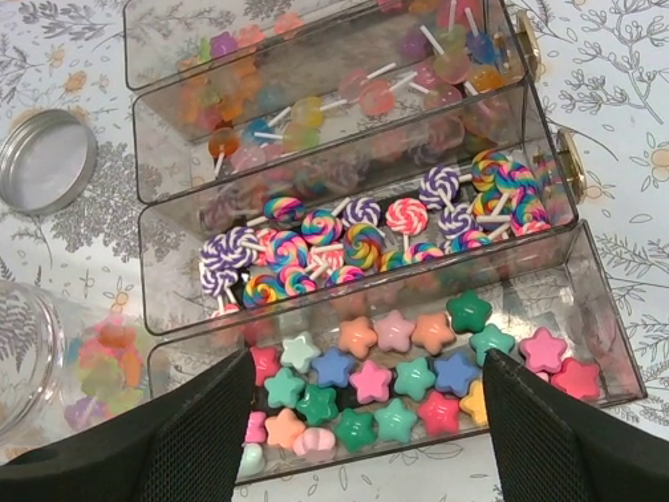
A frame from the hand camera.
### If the gripper moves 40 cm in the direction it points, is it still short of the round metal lid located at (48, 156), or not?
No.

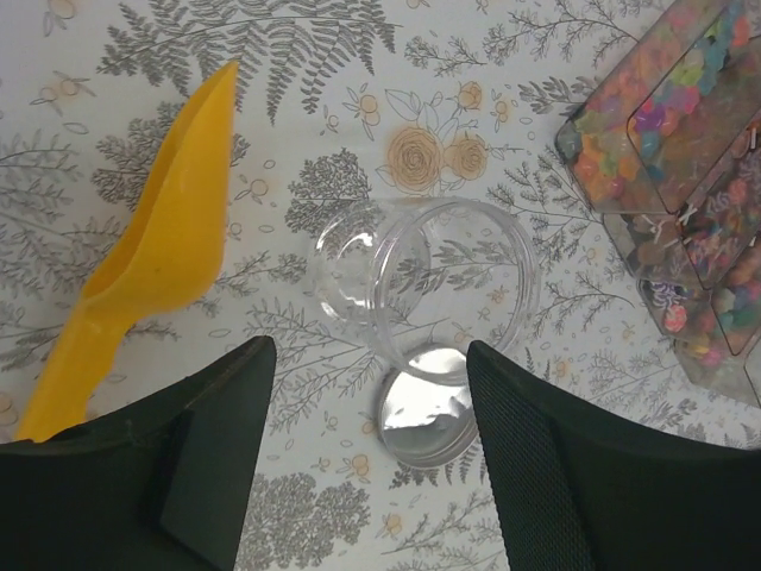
### If the gripper moves 1.9 cm in the direction it points, is it still short of the orange plastic scoop located at (164, 261), or not?
Yes.

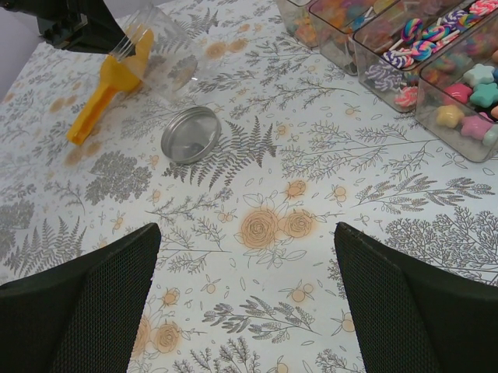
### If the gripper moves 50 cm in the direction it points, is it still short of the round metal jar lid located at (192, 132), or not?
No.

